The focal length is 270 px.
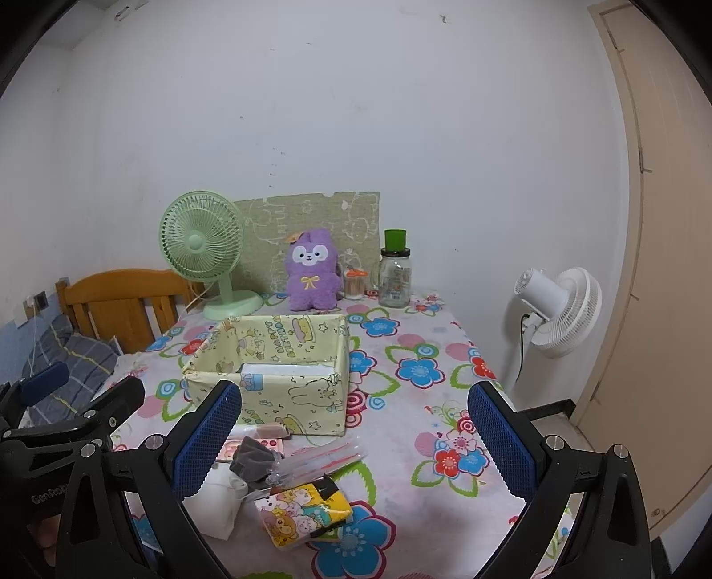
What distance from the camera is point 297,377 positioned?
10.81 inches

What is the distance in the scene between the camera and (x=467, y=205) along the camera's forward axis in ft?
2.344

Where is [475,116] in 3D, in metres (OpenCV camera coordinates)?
(0.357, -0.556, 0.608)

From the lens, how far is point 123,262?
74.3 cm

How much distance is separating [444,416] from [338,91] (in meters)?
0.799

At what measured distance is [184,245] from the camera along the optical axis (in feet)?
1.689

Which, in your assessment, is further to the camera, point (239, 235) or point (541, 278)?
point (541, 278)

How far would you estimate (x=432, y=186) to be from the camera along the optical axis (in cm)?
69.7

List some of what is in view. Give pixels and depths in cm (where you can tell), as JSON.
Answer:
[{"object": "clear plastic packet", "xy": [321, 458]}, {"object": "cartoon-printed tissue pack", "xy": [305, 511], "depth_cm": 17.5}, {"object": "white floor fan", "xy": [556, 311], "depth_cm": 62.4}]

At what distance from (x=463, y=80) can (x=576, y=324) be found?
760 mm

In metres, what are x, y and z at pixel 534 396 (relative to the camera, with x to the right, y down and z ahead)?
(0.840, 0.424, 1.021)

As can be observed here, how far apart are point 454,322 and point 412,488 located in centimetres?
41.8

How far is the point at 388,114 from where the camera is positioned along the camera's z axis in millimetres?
618

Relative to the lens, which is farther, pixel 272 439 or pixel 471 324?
pixel 471 324

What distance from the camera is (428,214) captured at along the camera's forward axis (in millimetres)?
727

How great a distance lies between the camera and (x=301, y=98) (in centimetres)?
59.3

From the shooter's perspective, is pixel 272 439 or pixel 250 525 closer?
pixel 250 525

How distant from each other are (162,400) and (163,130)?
0.813 metres
